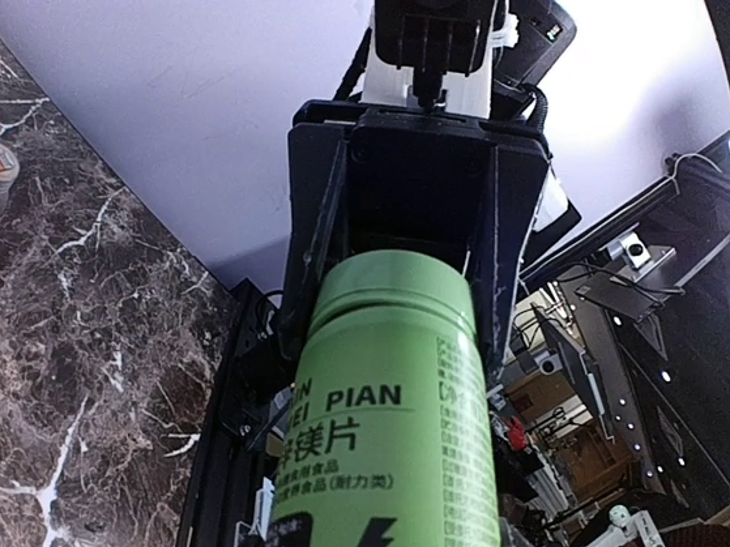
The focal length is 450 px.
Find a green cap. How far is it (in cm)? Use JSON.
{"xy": [379, 277], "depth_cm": 10.4}
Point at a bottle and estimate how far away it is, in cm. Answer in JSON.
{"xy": [385, 535], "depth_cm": 6.5}
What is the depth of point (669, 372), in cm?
458.3
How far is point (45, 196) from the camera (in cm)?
37.3
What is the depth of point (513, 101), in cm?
21.8
